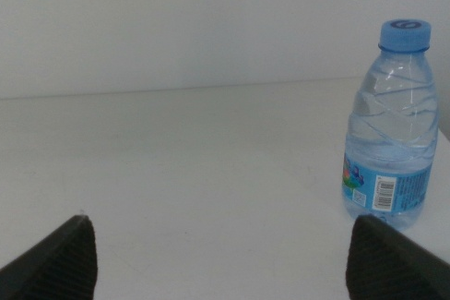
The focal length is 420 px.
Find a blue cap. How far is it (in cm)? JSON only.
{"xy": [404, 32], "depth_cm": 27.1}
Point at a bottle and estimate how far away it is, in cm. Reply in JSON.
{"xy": [391, 135], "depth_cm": 29.7}
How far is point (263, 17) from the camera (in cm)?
57.9
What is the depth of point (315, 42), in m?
0.591
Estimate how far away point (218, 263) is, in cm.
32.8
